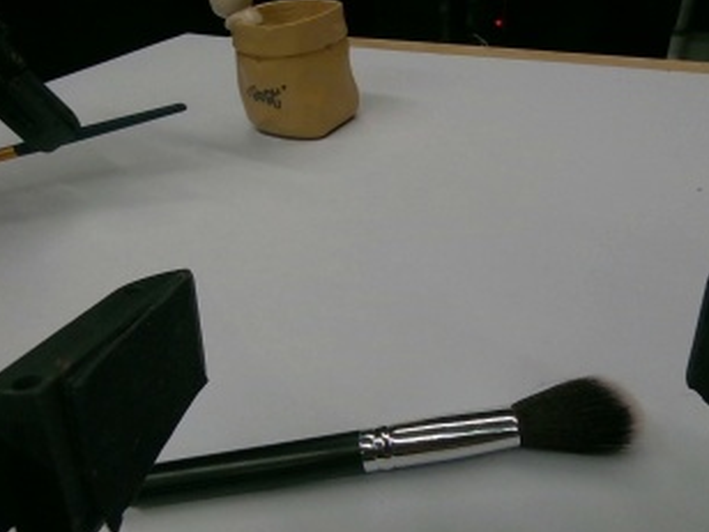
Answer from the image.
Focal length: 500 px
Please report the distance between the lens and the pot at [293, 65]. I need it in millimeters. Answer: Looks like 321 millimeters.
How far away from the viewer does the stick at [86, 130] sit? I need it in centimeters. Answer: 33.8 centimeters, roughly.
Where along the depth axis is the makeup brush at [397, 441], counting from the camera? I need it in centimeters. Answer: The camera is 14.4 centimeters from the makeup brush at [397, 441].
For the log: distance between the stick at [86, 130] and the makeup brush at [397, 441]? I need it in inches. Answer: I get 11.9 inches.
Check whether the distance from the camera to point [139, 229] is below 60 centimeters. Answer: yep
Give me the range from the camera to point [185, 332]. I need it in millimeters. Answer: Point [185, 332] sits about 83 millimeters away.
